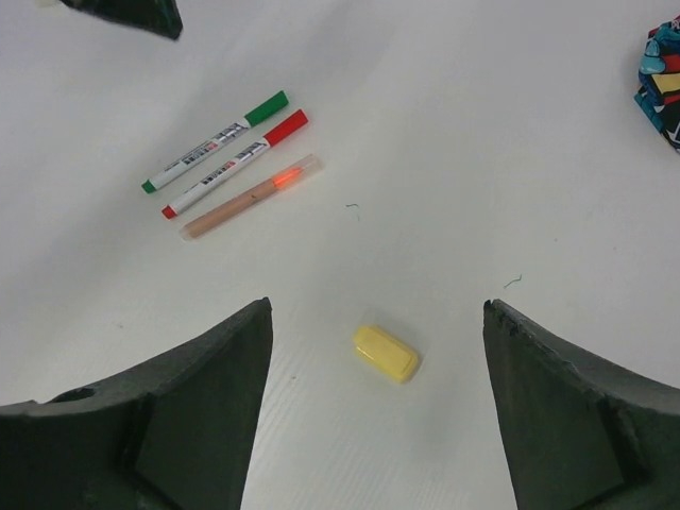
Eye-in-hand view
Which sits further from the lens, the surface at [12, 376] or the surface at [611, 375]?
The surface at [12, 376]
Give the depth of the surface at [80, 23] relative to the camera. (Unit: m)
Approximately 0.457 m
I'm trying to tell which is farther from the camera, the surface at [627, 468] or the surface at [260, 56].
The surface at [260, 56]
From where this photo was taken, how far away is the surface at [598, 429]? (Unit: m)
Approximately 0.066 m
Depth reading at the surface at [316, 95]? (Unit: m)
Approximately 0.403 m
